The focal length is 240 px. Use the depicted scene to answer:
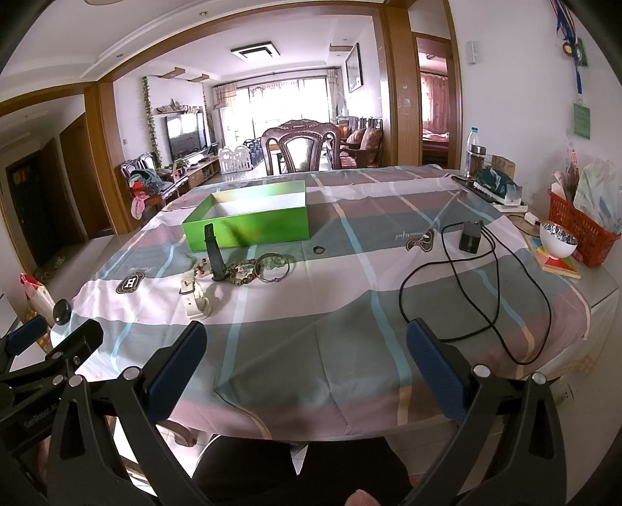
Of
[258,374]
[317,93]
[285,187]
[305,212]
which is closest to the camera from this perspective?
[258,374]

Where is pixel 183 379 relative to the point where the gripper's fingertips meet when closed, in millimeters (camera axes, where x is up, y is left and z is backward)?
(-16, 53, 49)

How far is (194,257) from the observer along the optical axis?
1.598 ft

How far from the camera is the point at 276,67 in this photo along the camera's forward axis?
14.999 feet

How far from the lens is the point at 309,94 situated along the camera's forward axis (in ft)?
16.798

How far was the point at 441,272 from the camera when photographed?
1.194 ft

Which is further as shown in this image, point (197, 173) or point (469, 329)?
point (197, 173)

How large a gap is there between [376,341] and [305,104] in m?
6.329

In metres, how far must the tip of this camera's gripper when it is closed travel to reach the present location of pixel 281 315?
0.211

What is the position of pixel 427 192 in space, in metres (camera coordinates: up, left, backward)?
(0.200, -0.393, -0.699)

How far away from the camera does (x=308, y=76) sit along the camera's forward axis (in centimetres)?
485.7

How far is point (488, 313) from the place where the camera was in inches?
10.66

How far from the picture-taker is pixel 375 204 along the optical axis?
2.077 feet

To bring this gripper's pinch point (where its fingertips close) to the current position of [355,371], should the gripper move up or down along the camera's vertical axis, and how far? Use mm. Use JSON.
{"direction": "down", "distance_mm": 96}

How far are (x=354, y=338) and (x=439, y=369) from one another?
215mm

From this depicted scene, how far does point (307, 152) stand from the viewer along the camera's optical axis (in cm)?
124.9

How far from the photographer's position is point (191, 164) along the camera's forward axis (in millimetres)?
4114

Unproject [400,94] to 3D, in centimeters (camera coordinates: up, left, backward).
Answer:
(159.7, -93.4, -189.8)

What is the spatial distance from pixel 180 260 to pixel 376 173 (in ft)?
2.567

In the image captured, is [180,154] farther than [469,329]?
Yes

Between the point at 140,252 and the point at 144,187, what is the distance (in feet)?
9.338

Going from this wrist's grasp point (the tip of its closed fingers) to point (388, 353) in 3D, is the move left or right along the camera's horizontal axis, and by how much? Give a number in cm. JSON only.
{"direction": "right", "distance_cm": 9.3}

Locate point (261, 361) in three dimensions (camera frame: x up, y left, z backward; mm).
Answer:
(-130, 56, -264)

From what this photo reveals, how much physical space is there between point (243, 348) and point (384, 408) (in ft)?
0.615

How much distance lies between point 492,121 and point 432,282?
3.185ft

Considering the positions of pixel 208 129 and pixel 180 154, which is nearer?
pixel 180 154

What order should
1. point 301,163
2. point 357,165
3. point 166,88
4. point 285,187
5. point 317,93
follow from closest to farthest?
point 285,187
point 301,163
point 357,165
point 166,88
point 317,93
